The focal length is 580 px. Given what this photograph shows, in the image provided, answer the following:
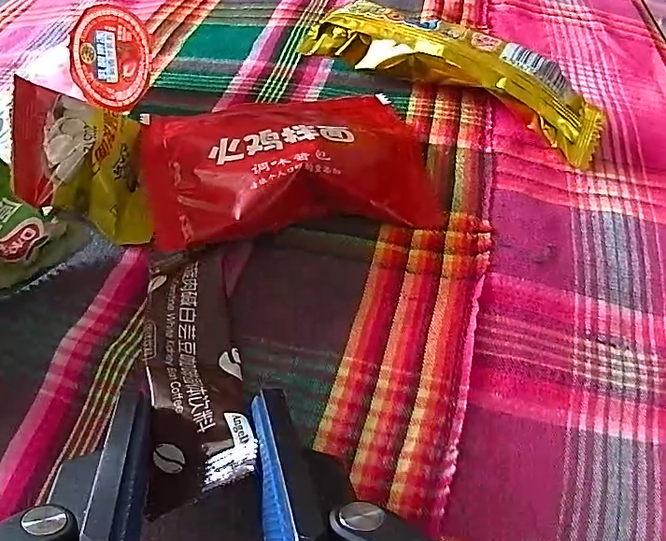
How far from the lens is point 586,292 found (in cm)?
16.0

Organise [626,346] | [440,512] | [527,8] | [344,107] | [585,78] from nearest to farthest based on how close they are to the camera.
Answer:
1. [440,512]
2. [626,346]
3. [344,107]
4. [585,78]
5. [527,8]

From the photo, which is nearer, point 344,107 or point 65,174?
point 65,174

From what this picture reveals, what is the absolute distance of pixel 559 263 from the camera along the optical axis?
0.167 metres

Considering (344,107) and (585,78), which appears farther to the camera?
(585,78)

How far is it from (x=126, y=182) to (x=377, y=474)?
11.8 cm

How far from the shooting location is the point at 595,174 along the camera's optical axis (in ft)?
0.640

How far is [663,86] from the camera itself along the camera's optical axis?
0.231 metres

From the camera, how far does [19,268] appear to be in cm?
15.4

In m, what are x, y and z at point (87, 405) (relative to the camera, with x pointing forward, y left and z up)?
(0.138, 0.063, -0.036)

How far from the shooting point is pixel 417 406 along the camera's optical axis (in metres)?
0.139

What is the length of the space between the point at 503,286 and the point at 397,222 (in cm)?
3.8

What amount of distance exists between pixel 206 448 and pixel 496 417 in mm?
72

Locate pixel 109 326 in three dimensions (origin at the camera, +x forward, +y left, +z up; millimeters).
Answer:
(154, 63, -16)

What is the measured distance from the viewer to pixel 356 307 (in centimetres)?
15.8

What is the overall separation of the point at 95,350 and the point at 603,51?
25.9 centimetres

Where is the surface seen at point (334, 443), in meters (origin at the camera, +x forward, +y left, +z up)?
(0.133, -0.002, -0.041)

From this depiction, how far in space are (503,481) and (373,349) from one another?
0.048 m

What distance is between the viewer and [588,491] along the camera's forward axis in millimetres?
123

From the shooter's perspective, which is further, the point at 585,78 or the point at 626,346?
the point at 585,78

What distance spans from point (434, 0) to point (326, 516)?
0.268 metres

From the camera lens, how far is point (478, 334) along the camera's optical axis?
15.2 centimetres

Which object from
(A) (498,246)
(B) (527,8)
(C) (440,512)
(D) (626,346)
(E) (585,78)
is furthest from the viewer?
(B) (527,8)
